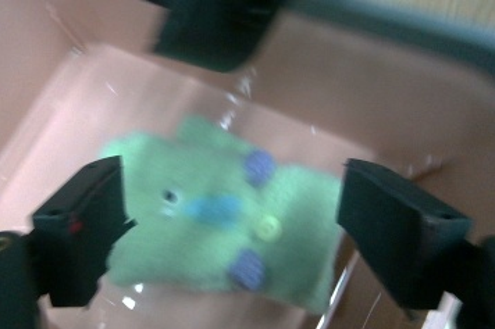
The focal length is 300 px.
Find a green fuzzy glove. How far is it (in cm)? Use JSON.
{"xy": [202, 235], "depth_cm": 12.1}
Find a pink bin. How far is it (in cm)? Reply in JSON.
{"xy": [360, 89], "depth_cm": 12.5}
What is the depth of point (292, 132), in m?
0.18
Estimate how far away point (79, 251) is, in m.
0.07
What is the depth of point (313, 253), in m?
0.11
